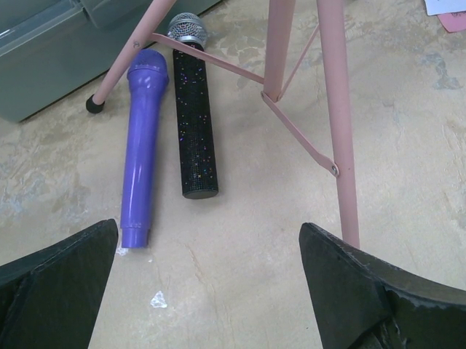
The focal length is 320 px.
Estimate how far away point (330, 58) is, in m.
0.184
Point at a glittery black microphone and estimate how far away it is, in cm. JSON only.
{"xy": [188, 32], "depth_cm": 37.5}
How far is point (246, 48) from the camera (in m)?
0.416
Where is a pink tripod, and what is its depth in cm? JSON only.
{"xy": [340, 167], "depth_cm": 22.3}
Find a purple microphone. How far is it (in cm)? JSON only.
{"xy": [147, 75], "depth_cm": 36.2}
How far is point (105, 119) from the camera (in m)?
0.398
